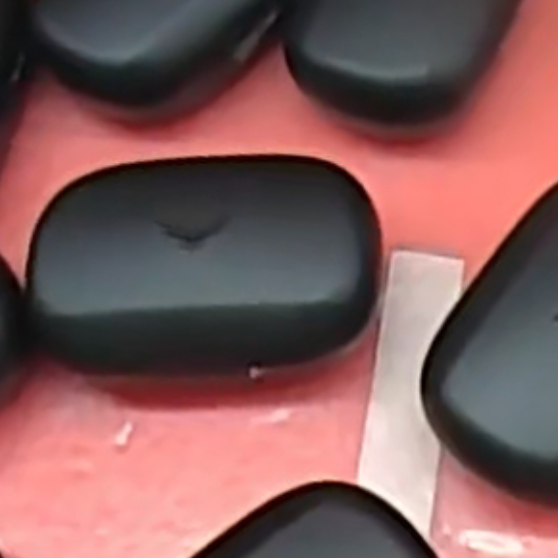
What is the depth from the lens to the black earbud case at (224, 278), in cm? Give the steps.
Edges: (27, 265), (379, 265)
True size parallel to the image plane ≈ 8.9 cm
Apparent size = 379 − 27 = 352 px
Focal length ≈ 1370 px
Depth = focal length × true size ÷ apparent size = 1370 × 8.9 ÷ 352 = 34.6 cm
